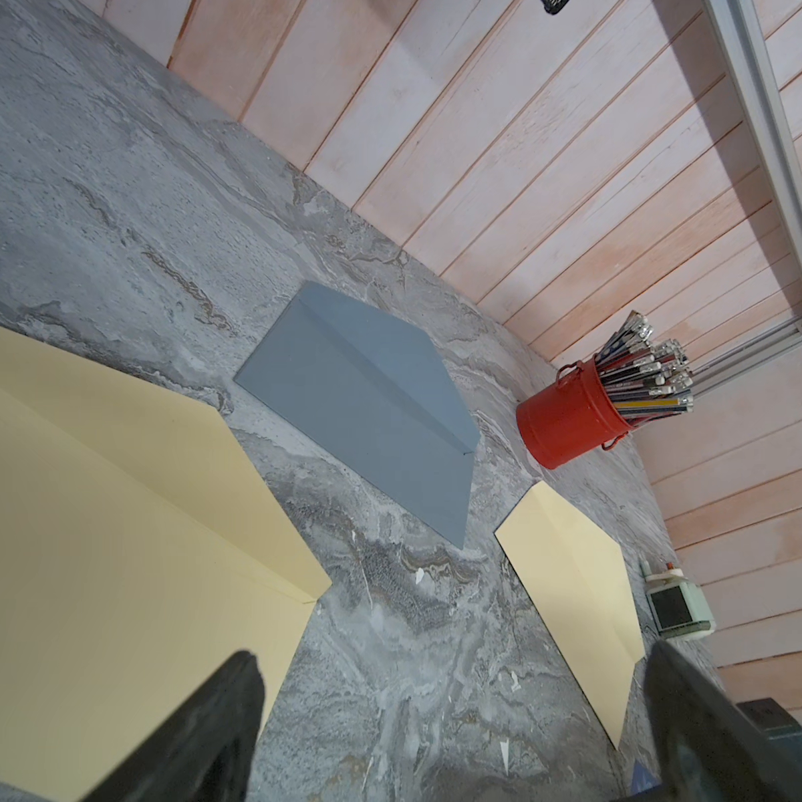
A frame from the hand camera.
How far must the jaws travel forward to reach the level of the narrow yellow envelope at <67, 549>, in m? A rough figure will do. Roughly 0.09 meters
Work out how far left or right the narrow yellow envelope at <67, 549> is from the claw. (in m) A rough figure will do. Left 0.17 meters
